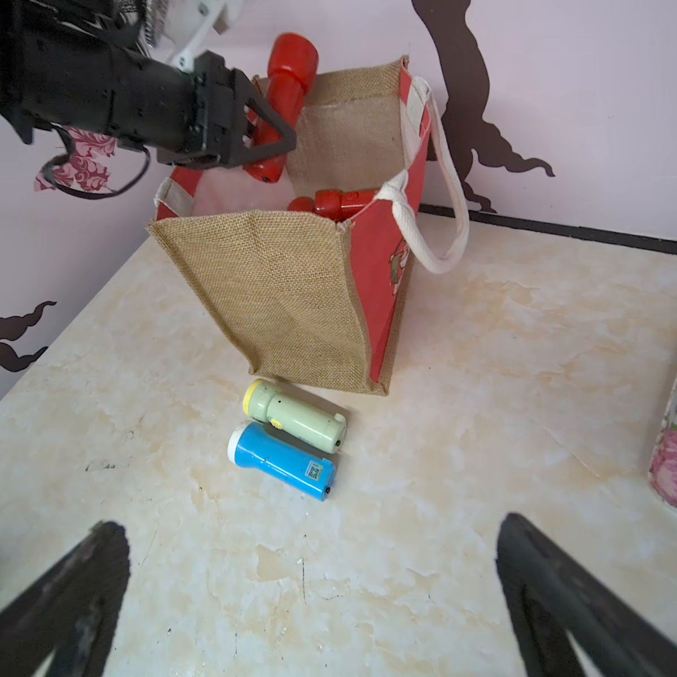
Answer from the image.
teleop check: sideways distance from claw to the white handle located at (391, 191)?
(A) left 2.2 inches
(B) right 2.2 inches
(B)
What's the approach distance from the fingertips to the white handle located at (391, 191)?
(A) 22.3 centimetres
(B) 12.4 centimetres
(A)
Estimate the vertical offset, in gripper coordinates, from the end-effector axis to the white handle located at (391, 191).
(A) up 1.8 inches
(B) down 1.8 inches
(A)
